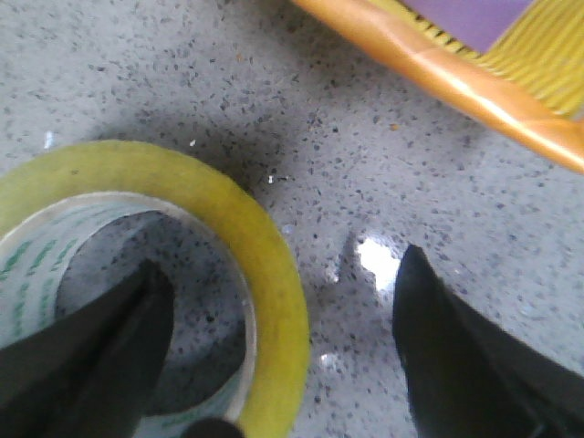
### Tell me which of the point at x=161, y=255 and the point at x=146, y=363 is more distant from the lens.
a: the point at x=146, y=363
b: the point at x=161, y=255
b

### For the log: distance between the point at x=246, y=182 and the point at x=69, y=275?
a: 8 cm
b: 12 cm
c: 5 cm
a

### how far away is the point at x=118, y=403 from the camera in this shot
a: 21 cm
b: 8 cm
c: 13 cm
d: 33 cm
b

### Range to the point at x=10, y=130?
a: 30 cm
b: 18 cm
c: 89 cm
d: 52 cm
b

